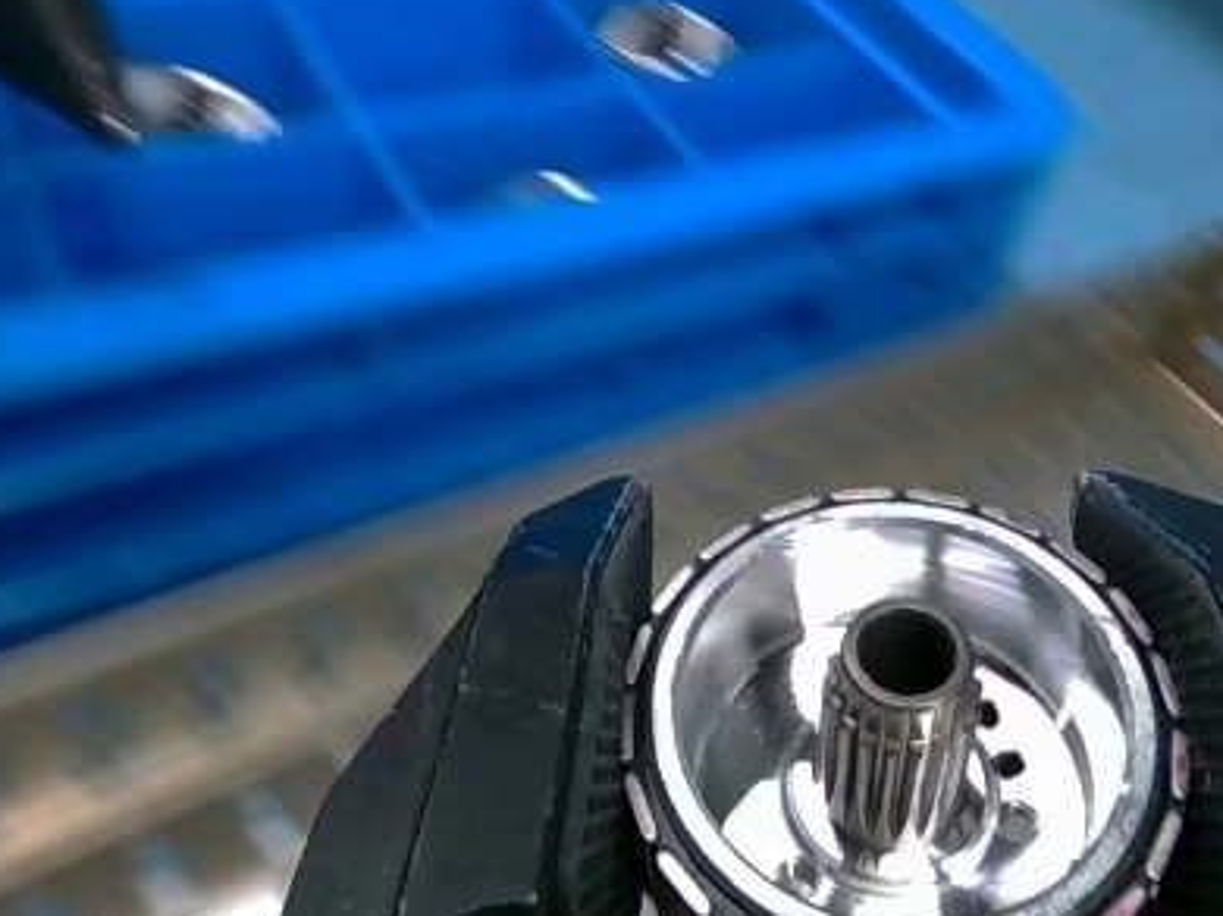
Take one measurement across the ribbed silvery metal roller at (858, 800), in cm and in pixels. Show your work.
True size ≈ 3.2 cm
Edges: (647, 845), (1178, 734)
Size in pixels = √((1178 - 647)² + (845 - 734)²) = 542 px
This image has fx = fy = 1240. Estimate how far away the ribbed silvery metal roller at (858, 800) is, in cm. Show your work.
Depth = focal length · true size / size in pixels = 1240 · 3.2 / 542 = 7.3 cm
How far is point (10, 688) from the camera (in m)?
0.171
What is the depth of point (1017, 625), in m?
0.082
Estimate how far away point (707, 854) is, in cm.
7.1
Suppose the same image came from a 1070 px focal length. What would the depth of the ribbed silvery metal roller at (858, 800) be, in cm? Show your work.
Depth = focal length · true size / size in pixels = 1070 · 3.2 / 542 = 6.3 cm
